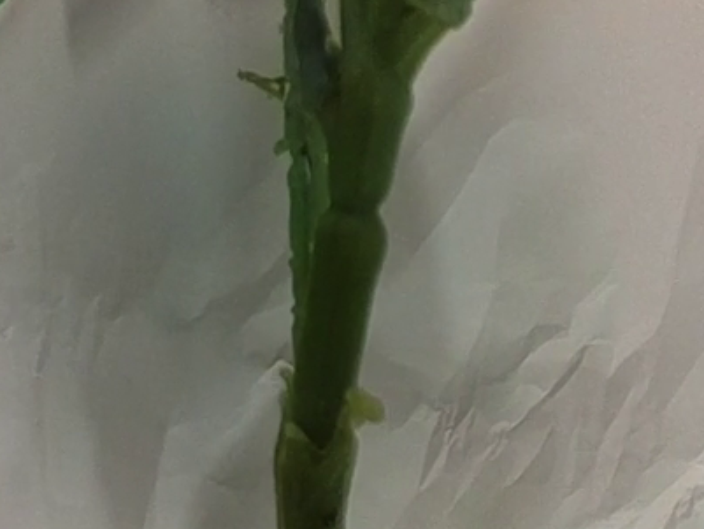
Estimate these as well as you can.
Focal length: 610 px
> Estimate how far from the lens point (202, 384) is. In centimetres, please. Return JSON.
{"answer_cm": 15.0}
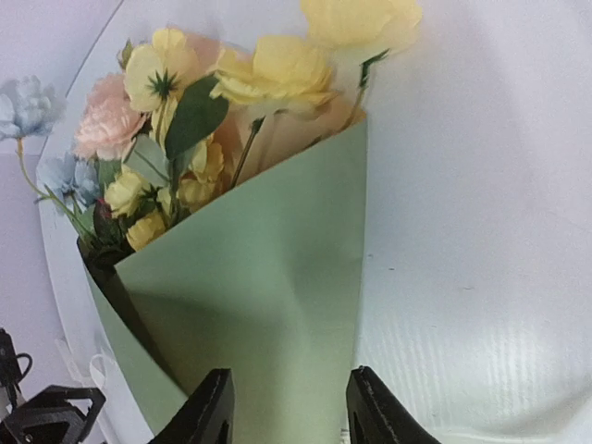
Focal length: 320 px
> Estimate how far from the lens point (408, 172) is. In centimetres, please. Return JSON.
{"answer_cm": 14.6}
